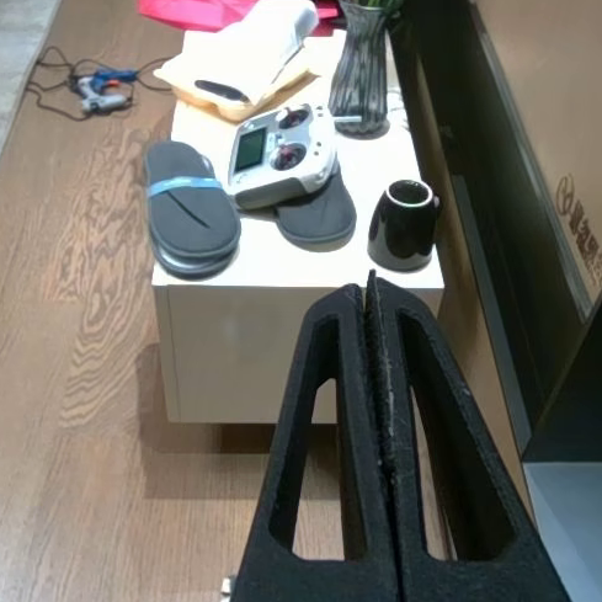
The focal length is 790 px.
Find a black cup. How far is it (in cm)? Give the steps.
Location: (405, 207)
Edge pixels: (372, 219), (434, 230)
Span in pixels = √((434 - 372)² + (230 - 219)²) = 63 px
Real span ≈ 8.2 cm
Distance from the camera = focal length × real span / span in pixels = 790 × 8.2 / 63 = 102.8 cm
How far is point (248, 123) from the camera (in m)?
1.173
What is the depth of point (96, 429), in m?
1.340
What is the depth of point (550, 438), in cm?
86.3
